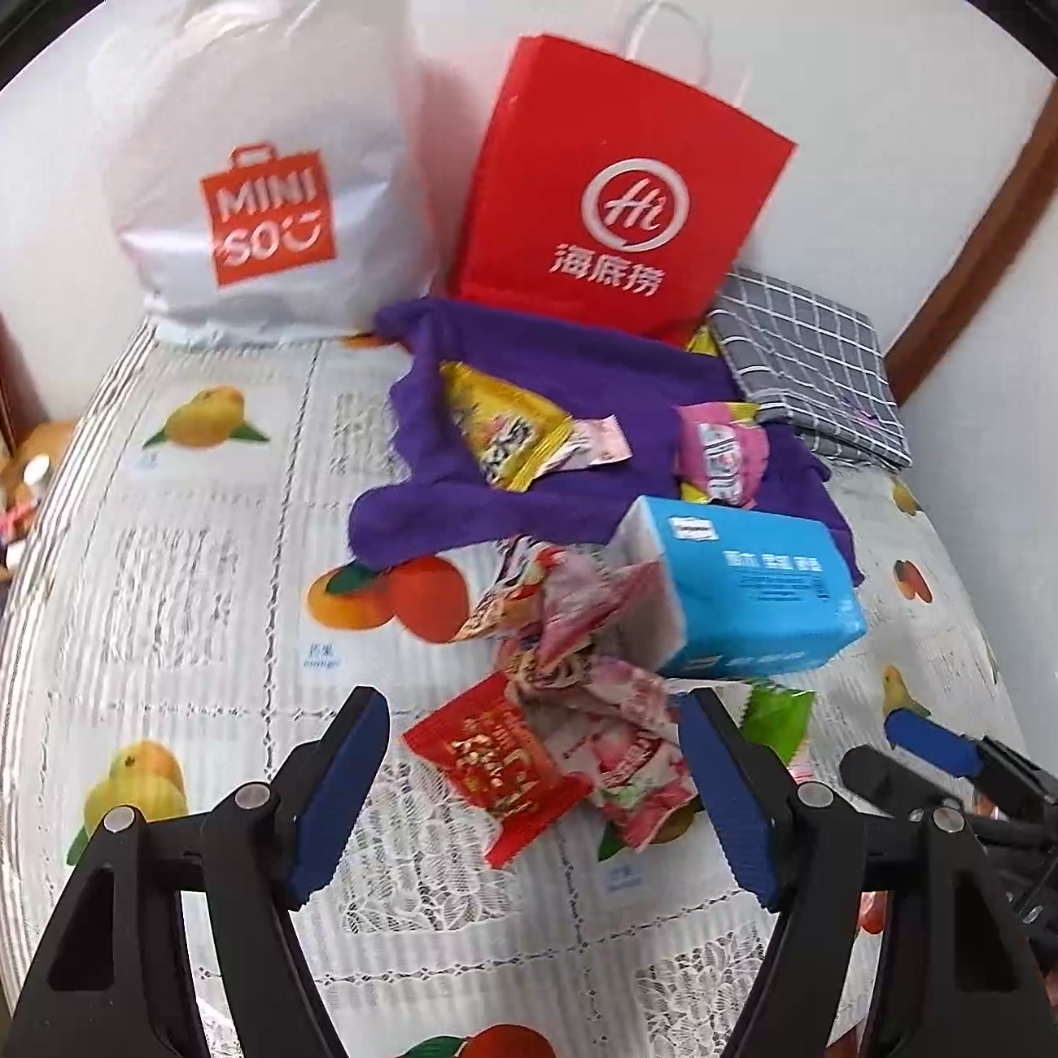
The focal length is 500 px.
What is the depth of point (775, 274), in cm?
49.6
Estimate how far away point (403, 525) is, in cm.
24.9
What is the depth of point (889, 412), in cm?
53.6
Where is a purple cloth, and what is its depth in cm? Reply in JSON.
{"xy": [595, 373], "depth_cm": 41.3}
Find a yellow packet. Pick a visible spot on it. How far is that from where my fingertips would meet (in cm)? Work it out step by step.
Where the fingertips would meet: at (534, 695), depth ≈ 13.1 cm
Yellow packet: at (509, 427), depth ≈ 28.2 cm
Ahead = object depth − fingertip depth = 28.2 − 13.1 = 15.1 cm
Right of the fingertips ≈ -1.4 cm
Down from the fingertips ≈ -11.4 cm
Total distance = √(ahead² + right² + down²) = √(15.1² + (-1.4)² + (-11.4)²) = 19.0 cm
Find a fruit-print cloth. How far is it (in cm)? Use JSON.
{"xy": [166, 596], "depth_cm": 20.4}
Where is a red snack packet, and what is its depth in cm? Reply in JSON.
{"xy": [478, 740], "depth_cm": 20.1}
